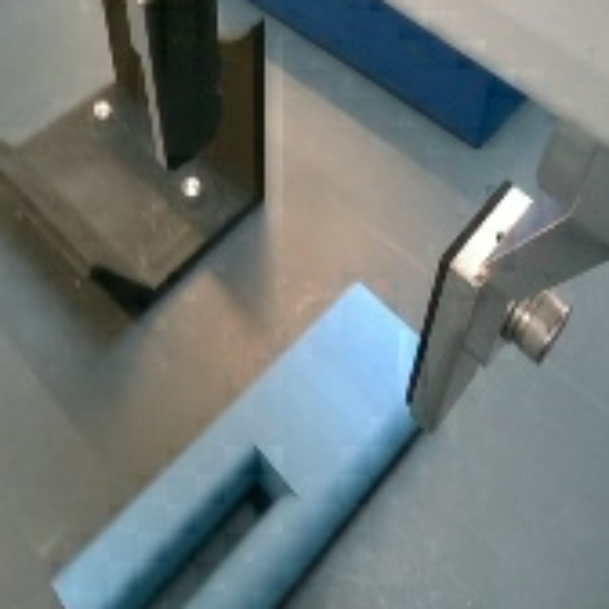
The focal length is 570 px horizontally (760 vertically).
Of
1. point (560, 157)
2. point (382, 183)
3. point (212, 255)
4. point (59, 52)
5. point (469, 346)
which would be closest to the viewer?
point (560, 157)

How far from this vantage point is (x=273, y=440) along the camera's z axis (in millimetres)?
206

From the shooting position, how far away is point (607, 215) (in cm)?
9.0

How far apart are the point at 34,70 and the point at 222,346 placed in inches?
8.48

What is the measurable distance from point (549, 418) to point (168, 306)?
172 mm

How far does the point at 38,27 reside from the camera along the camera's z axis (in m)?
0.39

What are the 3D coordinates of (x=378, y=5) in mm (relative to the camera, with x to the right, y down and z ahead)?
(43, -130, 342)

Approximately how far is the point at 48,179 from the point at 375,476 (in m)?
0.21

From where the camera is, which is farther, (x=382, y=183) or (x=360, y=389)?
(x=382, y=183)

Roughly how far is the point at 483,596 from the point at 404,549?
0.03 m

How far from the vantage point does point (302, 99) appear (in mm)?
355

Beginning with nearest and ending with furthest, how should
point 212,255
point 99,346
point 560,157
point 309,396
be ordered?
point 560,157, point 309,396, point 99,346, point 212,255

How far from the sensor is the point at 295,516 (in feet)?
0.63

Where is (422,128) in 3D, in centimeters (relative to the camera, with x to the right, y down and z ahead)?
(6.9, -7.7, 34.4)

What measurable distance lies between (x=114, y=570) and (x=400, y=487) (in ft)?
0.36

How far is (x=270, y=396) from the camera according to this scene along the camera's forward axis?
0.22 meters

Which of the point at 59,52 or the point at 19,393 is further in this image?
the point at 59,52

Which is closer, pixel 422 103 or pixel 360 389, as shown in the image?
pixel 360 389

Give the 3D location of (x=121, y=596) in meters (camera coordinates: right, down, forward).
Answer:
(-0.059, 0.071, 0.174)

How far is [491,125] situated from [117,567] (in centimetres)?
27.1

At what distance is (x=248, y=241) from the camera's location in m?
0.29

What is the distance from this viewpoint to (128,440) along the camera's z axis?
8.85 inches

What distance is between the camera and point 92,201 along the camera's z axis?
0.29 meters
